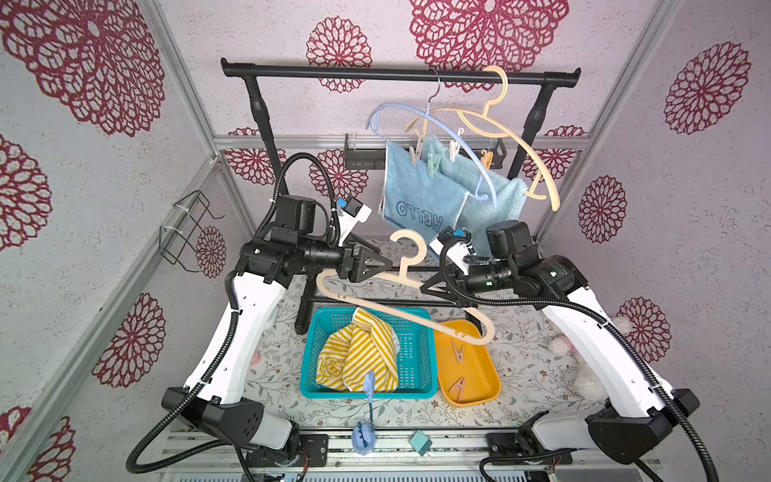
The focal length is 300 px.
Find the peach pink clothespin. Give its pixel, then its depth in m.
(459, 355), 0.903 m
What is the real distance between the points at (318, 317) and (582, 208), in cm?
95.6
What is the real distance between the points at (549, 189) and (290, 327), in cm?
82.0
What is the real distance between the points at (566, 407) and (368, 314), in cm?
60.6
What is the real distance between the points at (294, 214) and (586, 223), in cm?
98.1
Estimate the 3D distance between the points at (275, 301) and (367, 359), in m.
0.50
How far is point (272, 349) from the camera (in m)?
0.93
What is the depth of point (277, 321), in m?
1.00
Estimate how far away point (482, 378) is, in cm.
86.8
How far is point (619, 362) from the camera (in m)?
0.41
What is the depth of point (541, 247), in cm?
127.5
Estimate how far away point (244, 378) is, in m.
0.40
